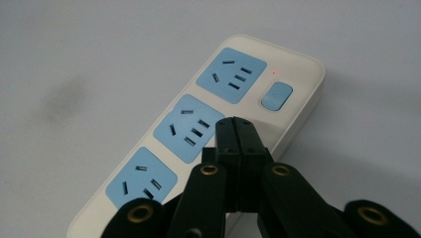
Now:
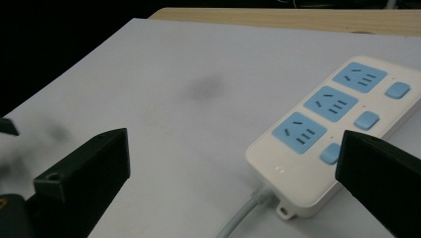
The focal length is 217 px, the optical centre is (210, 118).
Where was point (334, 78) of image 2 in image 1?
[198, 79]
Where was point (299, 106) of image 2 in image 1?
[148, 136]
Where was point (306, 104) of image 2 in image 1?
[157, 132]
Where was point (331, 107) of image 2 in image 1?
[188, 134]
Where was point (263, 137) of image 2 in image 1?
[95, 198]
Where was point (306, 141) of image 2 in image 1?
hidden
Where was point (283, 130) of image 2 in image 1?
[121, 184]
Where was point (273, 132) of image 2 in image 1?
[107, 189]
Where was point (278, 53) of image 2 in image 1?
[155, 33]
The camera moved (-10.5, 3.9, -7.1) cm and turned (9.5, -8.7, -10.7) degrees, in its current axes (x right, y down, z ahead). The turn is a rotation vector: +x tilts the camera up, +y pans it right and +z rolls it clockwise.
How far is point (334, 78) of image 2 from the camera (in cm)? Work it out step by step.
Match in image 1: (198, 79)
Lens distortion: small
Without the rotation = (198, 79) rotated by (-9.5, 8.7, 10.7) degrees = (235, 117)
Disparity in x = 235 - 334 = -99 px
Pixels from centre = 235 - 210 = 25 px
Depth = (focal length * move right - pixels from centre * move ahead) / disparity = (217 * (-10.5) - 25 * (-7.1)) / (-99) = (-2278.5 - (-177.5)) / (-99) = -2101 / (-99) = 21.2 cm
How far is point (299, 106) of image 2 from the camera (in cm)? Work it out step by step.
Match in image 1: (148, 136)
Lens distortion: small
Without the rotation = (148, 136) rotated by (-9.5, 8.7, 10.7) degrees = (176, 163)
Disparity in x = 176 - 299 = -123 px
Pixels from centre = 176 - 210 = -34 px
Depth = (focal length * move right - pixels from centre * move ahead) / disparity = (217 * (-10.5) - (-34) * (-7.1)) / (-123) = (-2278.5 - 241.4) / (-123) = -2519.9 / (-123) = 20.5 cm
